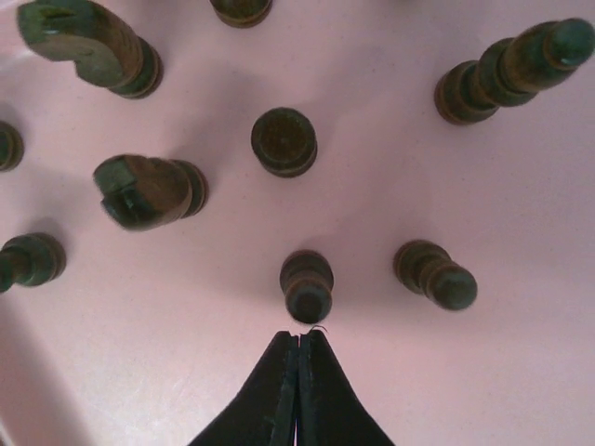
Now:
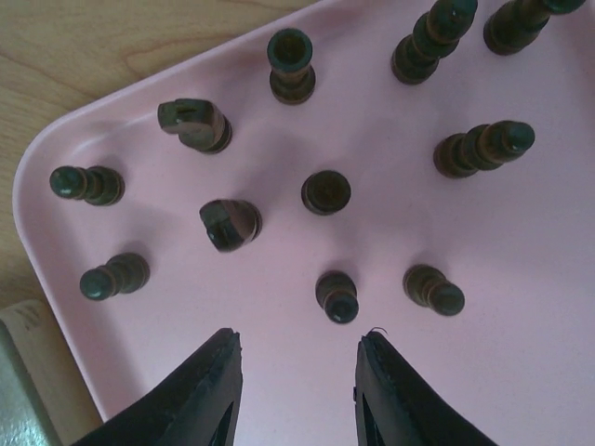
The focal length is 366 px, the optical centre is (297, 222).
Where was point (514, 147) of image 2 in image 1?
[563, 60]
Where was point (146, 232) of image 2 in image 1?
[58, 206]
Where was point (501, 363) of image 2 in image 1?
[517, 361]
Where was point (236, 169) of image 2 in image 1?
[171, 119]
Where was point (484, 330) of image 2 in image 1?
[497, 321]
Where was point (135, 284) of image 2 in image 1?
[42, 275]
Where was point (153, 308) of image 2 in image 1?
[75, 302]
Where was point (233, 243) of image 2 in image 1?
[145, 218]
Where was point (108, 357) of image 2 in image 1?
[17, 366]
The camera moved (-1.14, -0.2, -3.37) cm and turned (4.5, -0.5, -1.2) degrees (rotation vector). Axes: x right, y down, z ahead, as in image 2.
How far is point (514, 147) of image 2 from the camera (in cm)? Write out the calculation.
Same point in image 1: (563, 60)
Lens distortion: small
With the camera's turn undone = (563, 60) rotated by (-4.5, 0.5, 1.2) degrees = (563, 98)
Shift in x = 563 − 514 = 49 px
Pixels from centre = 563 − 297 = 266 px
Depth = (focal length × move right − pixels from centre × move ahead) / shift = (366 × (-1.14) − 266 × (-3.37)) / 49 = (-417.24 − (-896.42)) / 49 = 479.18 / 49 = 9.8 cm
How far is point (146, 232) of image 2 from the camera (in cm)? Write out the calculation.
Same point in image 1: (58, 206)
Lens distortion: small
With the camera's turn undone = (58, 206) rotated by (-4.5, 0.5, 1.2) degrees = (63, 230)
Shift in x = 63 − 146 = -83 px
Pixels from centre = 63 − 297 = -234 px
Depth = (focal length × move right − pixels from centre × move ahead) / shift = (366 × (-1.14) − (-234) × (-3.37)) / (-83) = (-417.24 − 788.58) / (-83) = -1205.82 / (-83) = 14.5 cm
